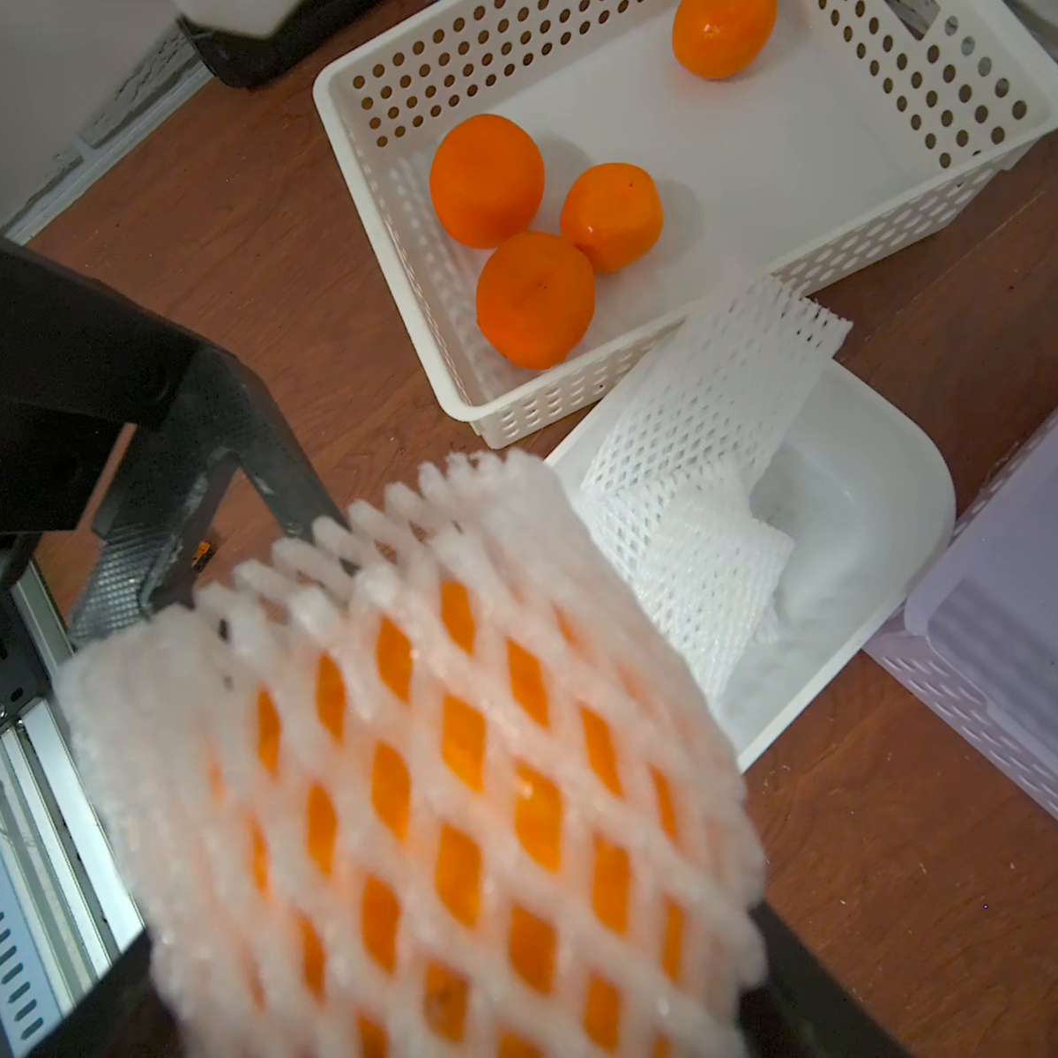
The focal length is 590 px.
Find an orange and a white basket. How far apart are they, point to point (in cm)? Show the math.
Orange: pixel (486, 170), depth ≈ 36.6 cm
White basket: pixel (815, 160), depth ≈ 37.6 cm
Offset in the image plane ≈ 21.0 cm
Depth offset = 37.6 − 36.6 = 1.0 cm
Distance = √(offset in the image plane² + depth offset²) = √(21.0² + 1.0²) = 21.0 cm
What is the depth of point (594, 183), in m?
0.360
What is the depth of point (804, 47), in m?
0.392
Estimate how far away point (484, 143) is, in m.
0.365
